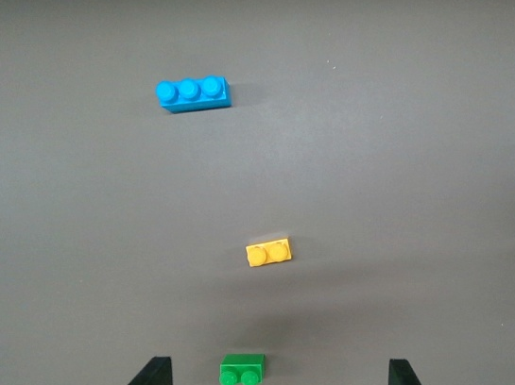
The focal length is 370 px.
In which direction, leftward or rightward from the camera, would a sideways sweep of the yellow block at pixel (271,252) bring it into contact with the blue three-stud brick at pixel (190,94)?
leftward
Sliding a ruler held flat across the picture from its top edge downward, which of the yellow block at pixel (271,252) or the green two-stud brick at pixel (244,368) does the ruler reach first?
the yellow block
